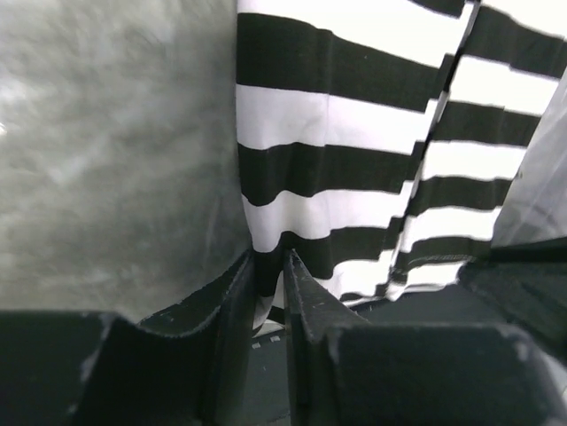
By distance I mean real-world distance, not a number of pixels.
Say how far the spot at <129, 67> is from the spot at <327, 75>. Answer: 6.5 cm
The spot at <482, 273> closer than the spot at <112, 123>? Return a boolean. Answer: False
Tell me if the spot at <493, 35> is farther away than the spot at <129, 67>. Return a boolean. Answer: True
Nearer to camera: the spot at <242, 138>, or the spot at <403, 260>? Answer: The spot at <242, 138>
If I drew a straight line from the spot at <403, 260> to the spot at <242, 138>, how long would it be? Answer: 12.3 cm
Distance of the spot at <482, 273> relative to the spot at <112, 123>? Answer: 22.2 cm
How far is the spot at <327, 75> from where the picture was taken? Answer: 12.3 cm
